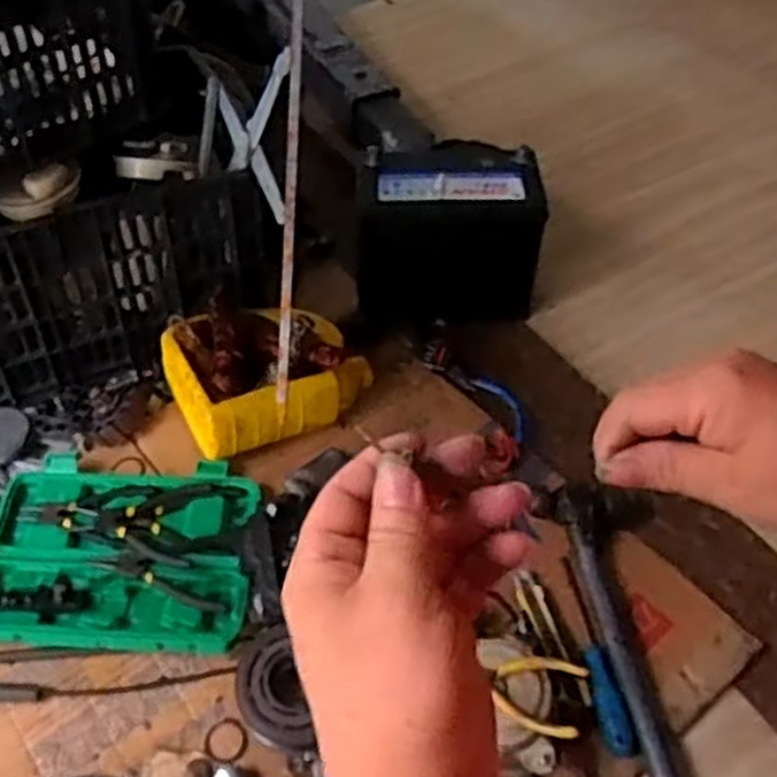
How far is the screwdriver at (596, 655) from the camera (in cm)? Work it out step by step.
Edges: (565, 561), (635, 757)
Actual size across the view ≈ 20.3 cm
Apparent size = √((635 − 565)² + (757 − 561)²) = 208 px
Focal length ≈ 890 px
Distance = focal length × actual size ÷ apparent size = 890 × 20.3 ÷ 208 = 86.9 cm
